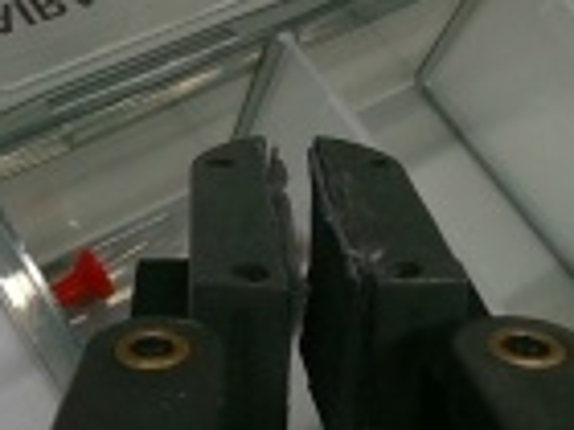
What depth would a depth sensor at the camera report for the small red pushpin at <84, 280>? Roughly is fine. It's roughly 0.14 meters from the lens.
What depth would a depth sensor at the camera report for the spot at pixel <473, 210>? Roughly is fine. It's roughly 0.17 meters from the lens.
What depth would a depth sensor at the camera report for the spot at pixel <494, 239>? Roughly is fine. It's roughly 0.17 meters from the lens.
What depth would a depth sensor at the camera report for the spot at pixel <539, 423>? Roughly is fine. It's roughly 0.06 meters from the lens.
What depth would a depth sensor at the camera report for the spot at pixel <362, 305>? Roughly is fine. It's roughly 0.08 meters from the lens.
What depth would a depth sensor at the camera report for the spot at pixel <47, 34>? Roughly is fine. It's roughly 0.15 meters from the lens.
